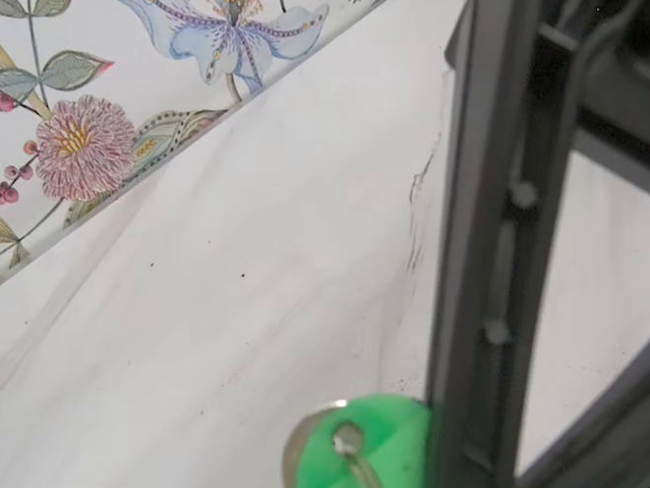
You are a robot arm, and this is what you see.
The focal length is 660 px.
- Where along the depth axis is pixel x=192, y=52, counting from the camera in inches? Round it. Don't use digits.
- Twenty-four inches
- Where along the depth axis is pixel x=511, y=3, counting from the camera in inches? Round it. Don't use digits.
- Three inches
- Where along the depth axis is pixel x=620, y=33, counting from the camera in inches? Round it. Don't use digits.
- Three inches
